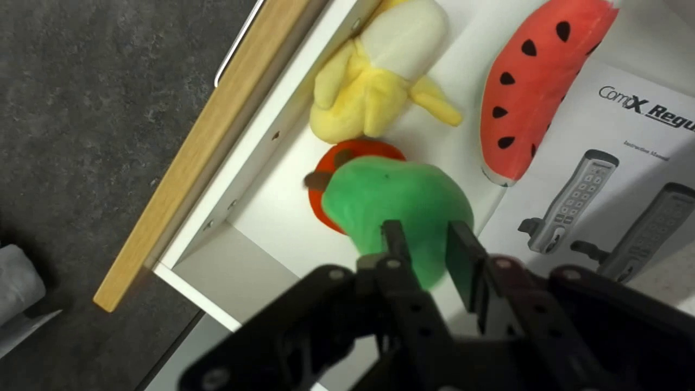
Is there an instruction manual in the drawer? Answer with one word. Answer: Yes
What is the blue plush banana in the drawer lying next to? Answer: The plush banana is yellow and white, not blue, and it lies next to a red-orange item and a green plush toy.
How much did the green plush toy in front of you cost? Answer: I can't tell from the photo.
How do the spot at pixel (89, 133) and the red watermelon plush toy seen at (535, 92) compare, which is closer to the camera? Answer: The red watermelon plush toy seen at (535, 92).
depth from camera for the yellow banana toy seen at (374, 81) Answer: 0.272 metres.
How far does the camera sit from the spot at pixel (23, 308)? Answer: 1.441 metres.
